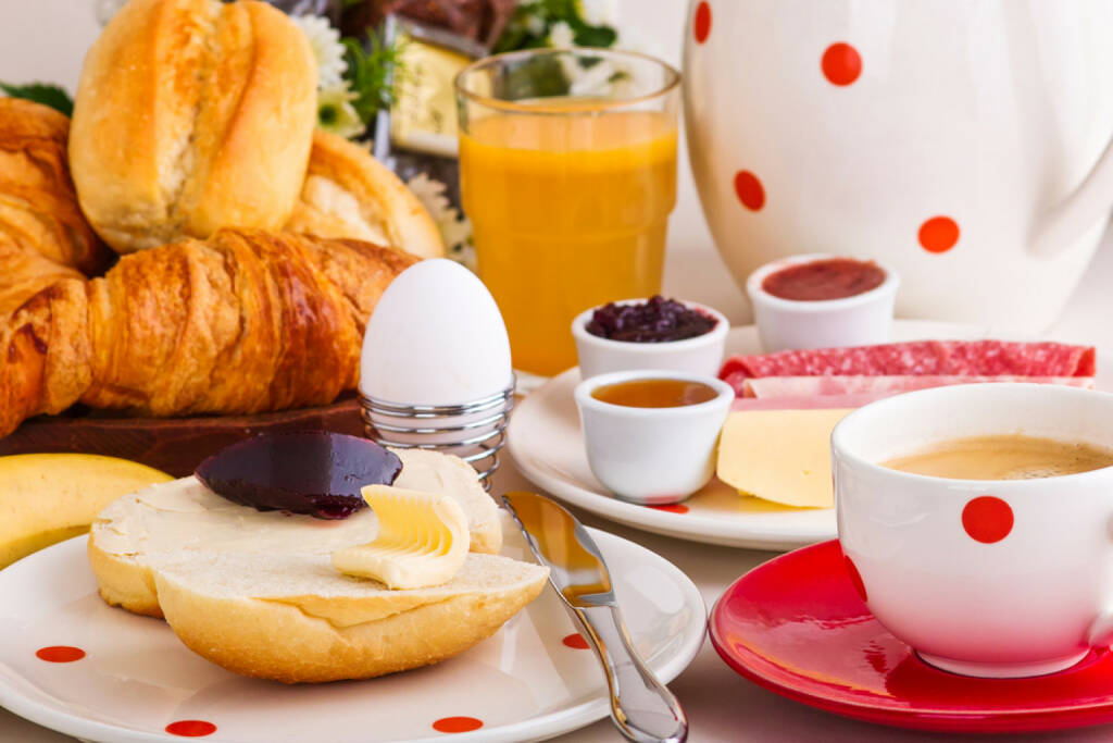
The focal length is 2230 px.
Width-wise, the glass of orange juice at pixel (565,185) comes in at 7.3 cm.
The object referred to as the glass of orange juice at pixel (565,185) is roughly 11.0 cm long.
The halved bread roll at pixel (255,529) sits 52.3 cm from the camera.
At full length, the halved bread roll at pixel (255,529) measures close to 9.4 cm.
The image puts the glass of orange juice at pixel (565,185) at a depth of 73.8 cm.
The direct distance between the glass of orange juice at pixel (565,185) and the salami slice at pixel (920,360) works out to 14.0 cm.
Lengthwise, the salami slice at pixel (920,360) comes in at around 11.1 cm.
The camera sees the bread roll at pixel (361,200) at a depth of 72.9 cm.
